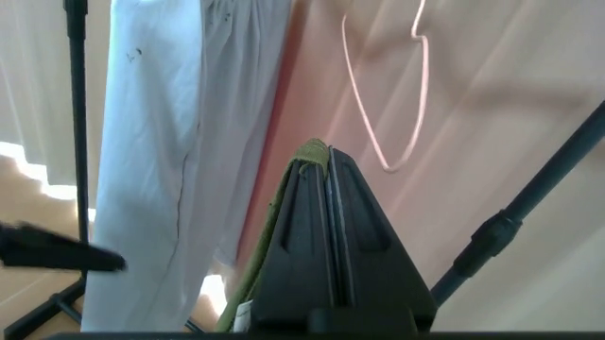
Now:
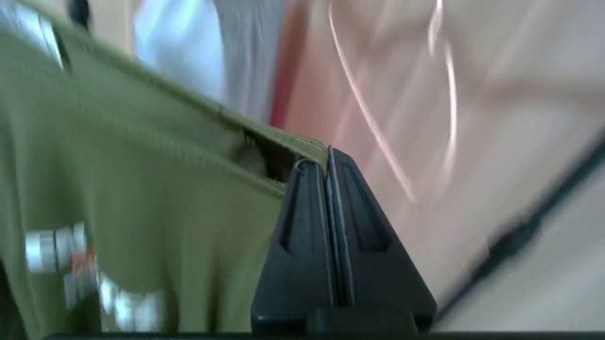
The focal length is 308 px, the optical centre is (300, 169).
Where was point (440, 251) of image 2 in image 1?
[424, 251]
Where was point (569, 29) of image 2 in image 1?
[547, 40]
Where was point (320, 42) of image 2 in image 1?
[317, 42]
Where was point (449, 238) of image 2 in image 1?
[433, 238]
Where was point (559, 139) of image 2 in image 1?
[537, 143]
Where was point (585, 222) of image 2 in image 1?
[560, 224]
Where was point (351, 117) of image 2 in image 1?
[343, 117]
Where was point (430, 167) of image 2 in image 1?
[417, 168]
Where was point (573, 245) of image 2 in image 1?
[549, 246]
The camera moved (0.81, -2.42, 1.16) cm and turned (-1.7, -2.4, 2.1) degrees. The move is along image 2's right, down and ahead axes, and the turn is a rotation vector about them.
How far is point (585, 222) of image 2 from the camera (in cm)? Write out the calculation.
Same point in image 1: (560, 224)
Lens distortion: small
With the camera's turn undone = (560, 224) rotated by (1.7, 2.4, -2.1) degrees = (583, 206)
Disparity in y = 206 - 222 = -16 px
Pixels from centre = 206 - 169 = 37 px
Depth = (focal length * move down - pixels from centre * move ahead) / disparity = (308 * (-2.42) - 37 * 1.16) / (-16) = (-745.36 - 42.92) / (-16) = -788.28 / (-16) = 49.3 cm
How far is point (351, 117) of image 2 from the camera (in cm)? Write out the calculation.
Same point in image 1: (343, 117)
Lens distortion: small
With the camera's turn undone = (343, 117) rotated by (1.7, 2.4, -2.1) degrees = (354, 105)
Disparity in y = 105 - 117 = -12 px
Pixels from centre = 105 - 169 = -64 px
Depth = (focal length * move down - pixels from centre * move ahead) / disparity = (308 * (-2.42) - (-64) * 1.16) / (-12) = (-745.36 - (-74.24)) / (-12) = -671.12 / (-12) = 55.9 cm
